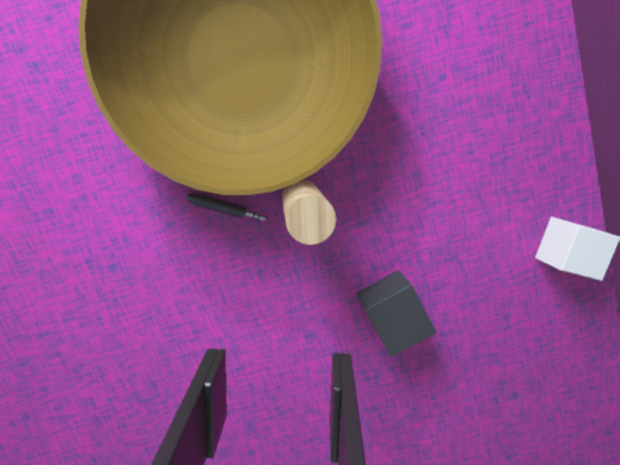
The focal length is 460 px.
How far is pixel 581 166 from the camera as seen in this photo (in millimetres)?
317

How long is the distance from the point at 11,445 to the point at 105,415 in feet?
0.228

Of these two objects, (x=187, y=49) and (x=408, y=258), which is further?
(x=408, y=258)

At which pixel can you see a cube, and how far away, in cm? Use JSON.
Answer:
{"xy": [577, 248], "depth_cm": 29.7}

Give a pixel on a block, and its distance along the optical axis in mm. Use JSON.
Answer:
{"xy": [396, 313], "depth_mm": 295}

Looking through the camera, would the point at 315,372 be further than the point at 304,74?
Yes

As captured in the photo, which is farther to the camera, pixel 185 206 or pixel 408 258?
pixel 408 258

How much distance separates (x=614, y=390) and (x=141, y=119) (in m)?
0.397

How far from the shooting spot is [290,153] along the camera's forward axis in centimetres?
27.6

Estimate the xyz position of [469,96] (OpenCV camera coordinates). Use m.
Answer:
(0.104, -0.089, 0.300)

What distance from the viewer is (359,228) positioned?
313 mm

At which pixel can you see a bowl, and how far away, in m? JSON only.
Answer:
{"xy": [233, 84], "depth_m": 0.282}

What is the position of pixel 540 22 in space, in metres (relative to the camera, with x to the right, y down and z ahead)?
(0.148, -0.134, 0.294)

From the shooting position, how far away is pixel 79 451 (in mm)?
332

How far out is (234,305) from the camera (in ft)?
1.043

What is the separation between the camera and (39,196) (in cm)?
29.1

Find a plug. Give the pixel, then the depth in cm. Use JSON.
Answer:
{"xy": [222, 206], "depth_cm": 29.4}

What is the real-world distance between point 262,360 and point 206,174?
5.63 inches

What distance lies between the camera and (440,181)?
311 mm

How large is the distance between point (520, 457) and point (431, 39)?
12.76 inches

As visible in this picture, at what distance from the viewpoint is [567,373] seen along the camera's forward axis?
35.3 cm

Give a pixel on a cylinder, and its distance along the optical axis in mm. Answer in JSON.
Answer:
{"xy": [308, 212], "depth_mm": 229}
